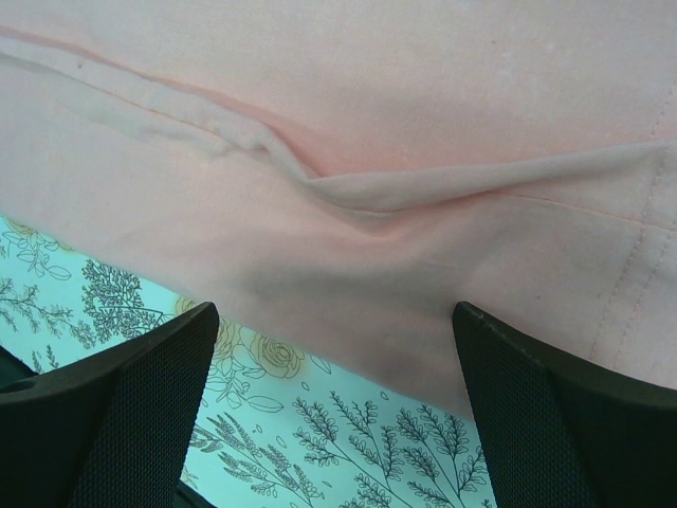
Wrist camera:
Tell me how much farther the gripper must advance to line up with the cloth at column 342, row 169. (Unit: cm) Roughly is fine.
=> Looks like 5 centimeters.
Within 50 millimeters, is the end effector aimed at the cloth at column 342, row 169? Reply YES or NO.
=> YES
